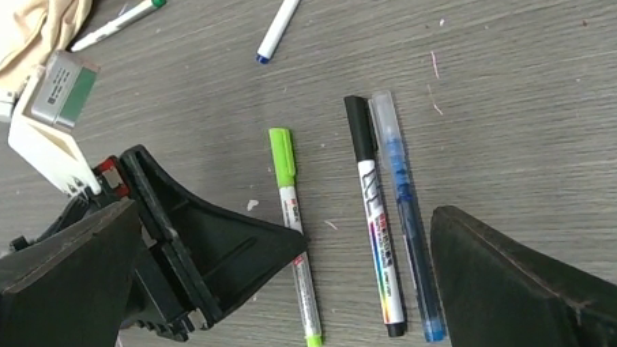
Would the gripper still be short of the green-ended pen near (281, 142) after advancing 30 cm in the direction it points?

no

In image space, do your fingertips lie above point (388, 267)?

Yes.

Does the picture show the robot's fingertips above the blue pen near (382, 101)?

No.

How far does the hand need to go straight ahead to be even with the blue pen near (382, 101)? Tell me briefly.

Around 14.3 cm to go.

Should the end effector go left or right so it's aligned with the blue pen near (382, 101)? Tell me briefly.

That's right.

